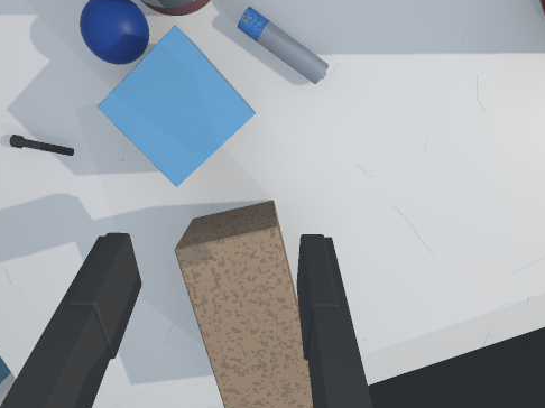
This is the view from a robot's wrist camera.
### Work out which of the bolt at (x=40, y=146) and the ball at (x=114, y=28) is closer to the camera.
the ball

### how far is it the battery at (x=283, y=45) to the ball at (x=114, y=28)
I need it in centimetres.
7.0 centimetres

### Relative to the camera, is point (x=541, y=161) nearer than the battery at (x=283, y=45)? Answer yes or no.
no

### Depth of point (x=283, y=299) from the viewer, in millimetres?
159 millimetres

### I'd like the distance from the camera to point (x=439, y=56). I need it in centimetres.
18.0 centimetres

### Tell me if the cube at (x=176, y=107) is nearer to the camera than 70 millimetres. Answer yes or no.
no

